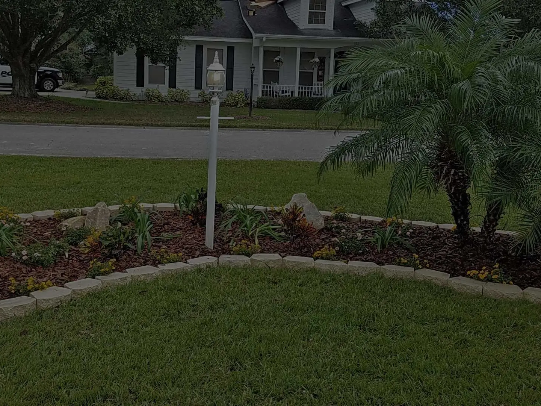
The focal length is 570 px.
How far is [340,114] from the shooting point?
4.53 meters

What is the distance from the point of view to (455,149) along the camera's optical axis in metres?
3.96

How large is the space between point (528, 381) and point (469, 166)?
4.81ft

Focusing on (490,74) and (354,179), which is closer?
(490,74)

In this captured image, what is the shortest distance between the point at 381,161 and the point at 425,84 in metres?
0.71

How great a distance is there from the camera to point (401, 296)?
3.73m

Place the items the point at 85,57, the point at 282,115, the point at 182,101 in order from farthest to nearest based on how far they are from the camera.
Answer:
1. the point at 85,57
2. the point at 182,101
3. the point at 282,115

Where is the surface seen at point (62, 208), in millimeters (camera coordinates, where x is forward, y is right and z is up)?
(5576, -2053, -58)

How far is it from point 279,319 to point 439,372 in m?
0.93

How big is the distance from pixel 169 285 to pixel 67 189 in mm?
3355

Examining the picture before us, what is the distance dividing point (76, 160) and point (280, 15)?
1782 centimetres

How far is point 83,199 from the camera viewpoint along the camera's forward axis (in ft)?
19.8

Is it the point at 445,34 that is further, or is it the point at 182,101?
the point at 182,101

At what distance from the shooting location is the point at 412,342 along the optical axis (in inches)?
122

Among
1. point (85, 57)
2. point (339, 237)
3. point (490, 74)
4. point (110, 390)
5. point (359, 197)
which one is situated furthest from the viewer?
point (85, 57)

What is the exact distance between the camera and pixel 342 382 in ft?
8.85

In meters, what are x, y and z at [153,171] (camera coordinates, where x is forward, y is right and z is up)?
(7.88, -1.62, 0.43)

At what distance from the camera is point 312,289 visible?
150 inches

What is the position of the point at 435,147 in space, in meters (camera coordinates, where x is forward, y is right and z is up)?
(4.15, 1.18, 0.40)

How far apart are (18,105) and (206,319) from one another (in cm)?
1521

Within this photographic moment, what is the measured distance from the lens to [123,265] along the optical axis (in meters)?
4.00

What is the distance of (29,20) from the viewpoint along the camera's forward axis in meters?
15.9
